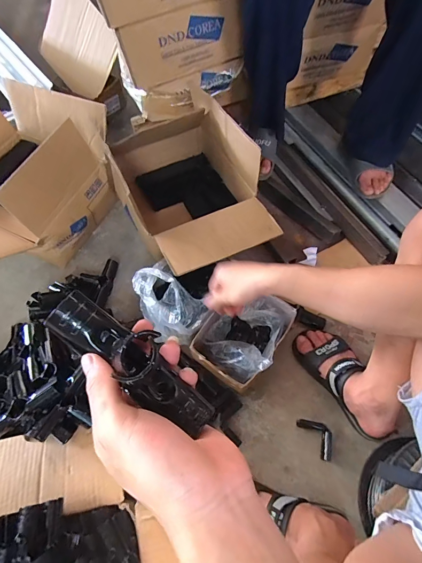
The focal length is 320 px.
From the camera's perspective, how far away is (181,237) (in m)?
0.706

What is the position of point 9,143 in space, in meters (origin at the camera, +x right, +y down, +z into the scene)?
(-0.588, -0.402, 0.924)

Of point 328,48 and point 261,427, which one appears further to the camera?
point 328,48

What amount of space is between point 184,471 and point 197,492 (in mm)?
13

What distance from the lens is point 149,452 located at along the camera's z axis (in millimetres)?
173

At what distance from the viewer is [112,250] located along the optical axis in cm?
88.4

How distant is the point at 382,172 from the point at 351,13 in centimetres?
39.3

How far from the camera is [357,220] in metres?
0.849

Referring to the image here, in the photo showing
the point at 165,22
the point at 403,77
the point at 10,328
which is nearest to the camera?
the point at 403,77

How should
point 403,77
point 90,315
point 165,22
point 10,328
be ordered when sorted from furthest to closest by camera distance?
point 10,328
point 165,22
point 403,77
point 90,315

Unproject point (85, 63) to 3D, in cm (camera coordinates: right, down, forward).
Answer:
(-42.2, -73.1, 106.1)

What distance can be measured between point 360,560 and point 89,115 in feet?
3.198

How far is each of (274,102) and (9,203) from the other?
68.7 cm

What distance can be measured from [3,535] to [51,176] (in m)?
0.680

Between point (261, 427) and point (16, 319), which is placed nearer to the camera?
point (261, 427)

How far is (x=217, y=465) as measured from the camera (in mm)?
188

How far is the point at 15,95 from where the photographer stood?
2.817 feet

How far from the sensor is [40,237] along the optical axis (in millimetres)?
762

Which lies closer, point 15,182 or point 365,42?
point 15,182

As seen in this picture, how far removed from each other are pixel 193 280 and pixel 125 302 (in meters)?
0.179

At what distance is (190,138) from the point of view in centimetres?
94.9

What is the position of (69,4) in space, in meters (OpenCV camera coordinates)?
(-0.456, -0.895, 1.021)

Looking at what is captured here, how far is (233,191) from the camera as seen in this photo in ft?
2.912
